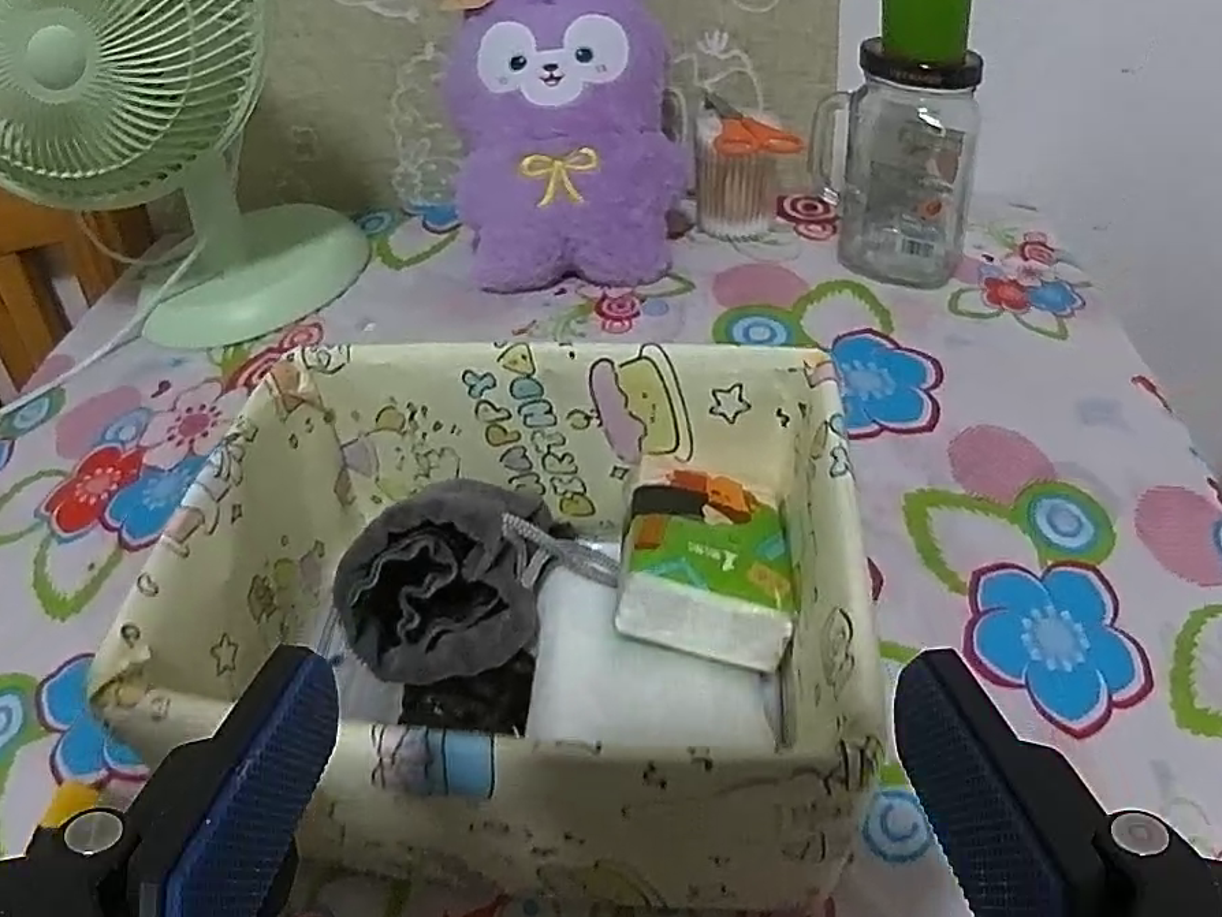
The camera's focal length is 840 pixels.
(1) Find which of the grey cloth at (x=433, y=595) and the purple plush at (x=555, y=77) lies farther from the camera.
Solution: the purple plush
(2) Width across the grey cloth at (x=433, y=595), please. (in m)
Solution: 0.060 m
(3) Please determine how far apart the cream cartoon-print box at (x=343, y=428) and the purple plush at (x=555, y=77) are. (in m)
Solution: 0.266 m
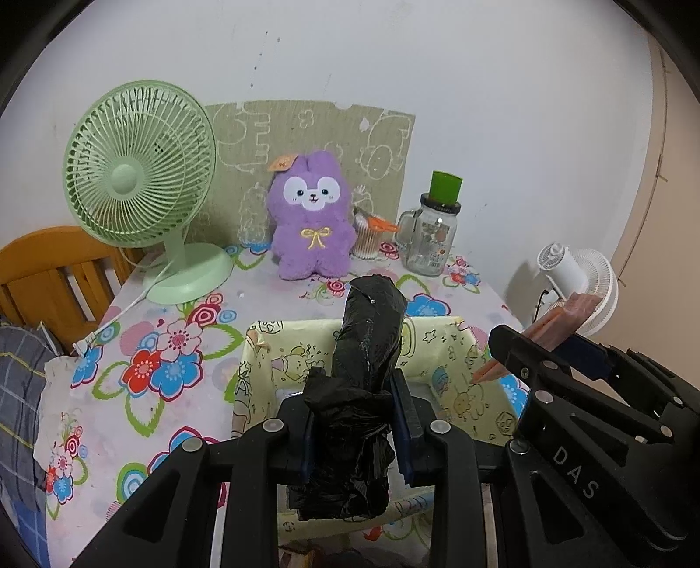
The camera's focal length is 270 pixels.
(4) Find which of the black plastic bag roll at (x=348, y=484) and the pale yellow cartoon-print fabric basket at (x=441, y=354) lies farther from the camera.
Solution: the pale yellow cartoon-print fabric basket
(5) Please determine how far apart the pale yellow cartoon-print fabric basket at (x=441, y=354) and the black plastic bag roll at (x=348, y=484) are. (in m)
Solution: 0.204 m
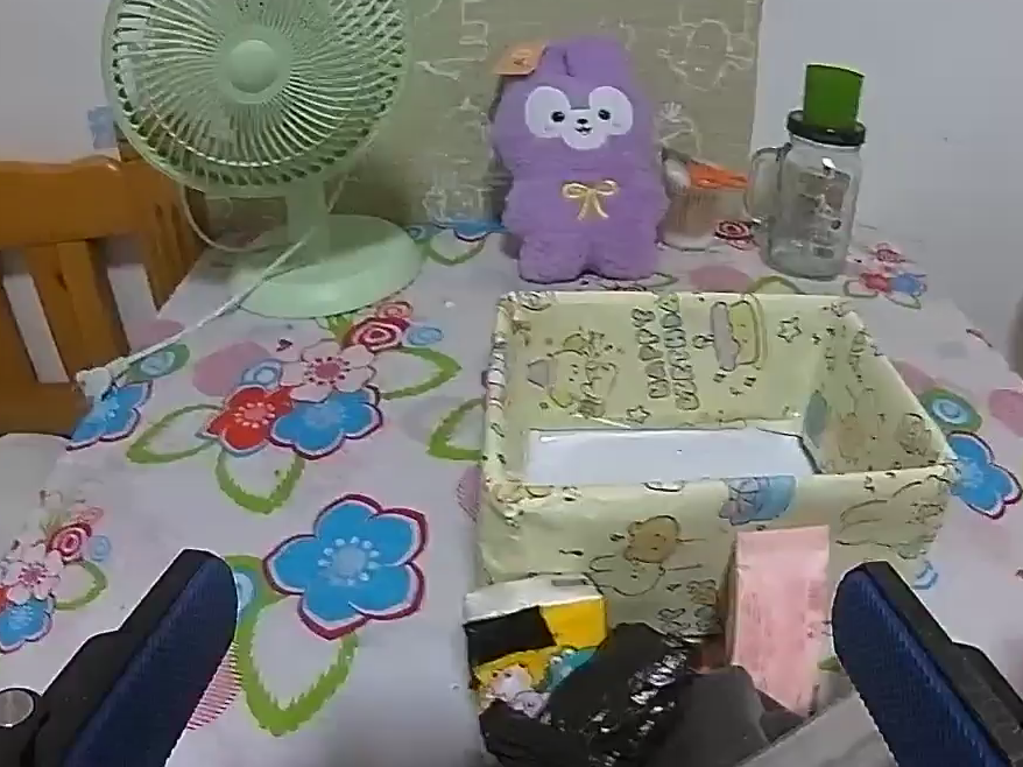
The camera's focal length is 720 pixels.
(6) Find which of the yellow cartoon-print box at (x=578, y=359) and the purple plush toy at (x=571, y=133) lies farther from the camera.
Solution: the purple plush toy
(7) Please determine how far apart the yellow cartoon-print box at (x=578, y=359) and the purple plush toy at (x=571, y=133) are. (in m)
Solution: 0.260 m
